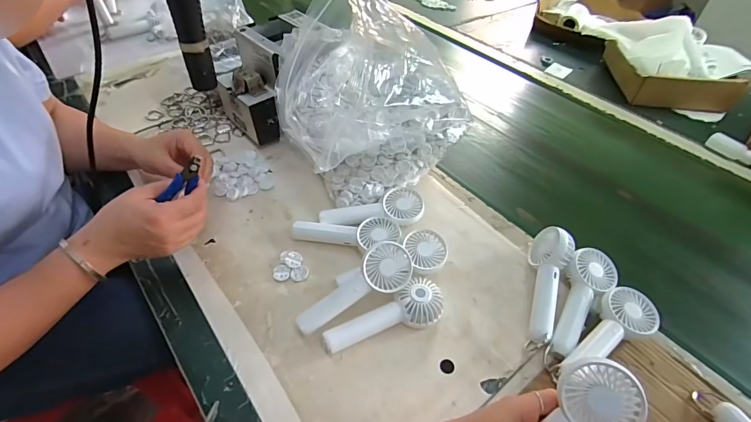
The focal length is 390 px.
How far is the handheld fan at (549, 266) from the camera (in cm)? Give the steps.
Edge pixels: (557, 227), (528, 339)
Physical size ≈ 13.9 cm
Apparent size = √((557 - 528)² + (339 - 227)²) = 116 px
Distance from the camera = focal length × physical size / apparent size = 390 × 13.9 / 116 = 46.7 cm
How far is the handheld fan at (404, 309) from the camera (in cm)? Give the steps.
Edge pixels: (331, 354), (440, 289)
Physical size ≈ 14.3 cm
Apparent size = √((440 - 331)² + (354 - 289)²) = 127 px
Distance from the camera = focal length × physical size / apparent size = 390 × 14.3 / 127 = 43.9 cm
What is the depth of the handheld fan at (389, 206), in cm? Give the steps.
Edge pixels: (320, 211), (423, 211)
Physical size ≈ 14.4 cm
Apparent size = 423 - 320 = 103 px
Distance from the camera = focal length × physical size / apparent size = 390 × 14.4 / 103 = 54.5 cm
